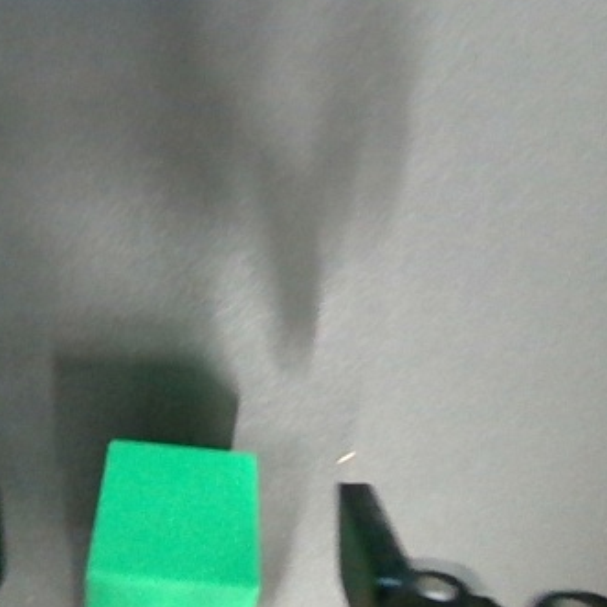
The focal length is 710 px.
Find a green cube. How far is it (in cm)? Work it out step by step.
Location: (175, 578)
Endpoints: (92, 549), (258, 563)
Span in the image = sqrt((258 - 92)^2 + (563 - 549)^2) = 167 px
Actual span: about 3.3 cm
Depth = focal length * actual span / span in the image = 710 * 3.3 / 167 = 14.0 cm
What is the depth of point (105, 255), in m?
0.151
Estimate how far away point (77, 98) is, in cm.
13.3
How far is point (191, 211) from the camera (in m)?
0.147
